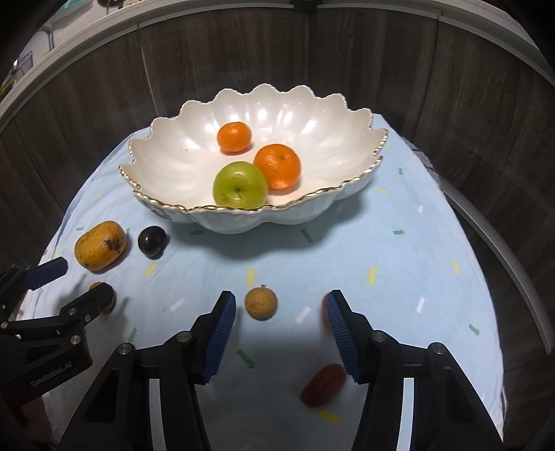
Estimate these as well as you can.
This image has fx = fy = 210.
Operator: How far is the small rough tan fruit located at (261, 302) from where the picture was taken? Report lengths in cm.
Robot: Depth: 13.2 cm.
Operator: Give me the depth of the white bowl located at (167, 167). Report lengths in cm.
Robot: I'd say 22.5 cm.
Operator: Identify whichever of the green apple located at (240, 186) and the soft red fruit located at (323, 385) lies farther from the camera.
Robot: Looks like the green apple.
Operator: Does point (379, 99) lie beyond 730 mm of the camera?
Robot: No
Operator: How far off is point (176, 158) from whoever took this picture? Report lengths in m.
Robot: Estimated at 0.243 m.
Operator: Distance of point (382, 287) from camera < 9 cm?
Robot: No
